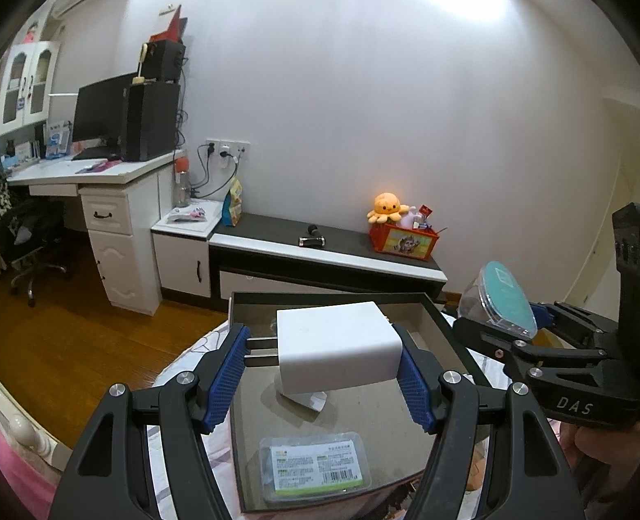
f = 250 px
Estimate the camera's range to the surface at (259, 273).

~110.7 centimeters

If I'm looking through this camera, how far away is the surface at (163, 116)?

~84.8 centimeters

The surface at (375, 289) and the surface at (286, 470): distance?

~107.8 centimeters

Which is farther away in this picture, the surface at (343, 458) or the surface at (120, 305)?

The surface at (120, 305)

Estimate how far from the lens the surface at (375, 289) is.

~118.0 centimeters

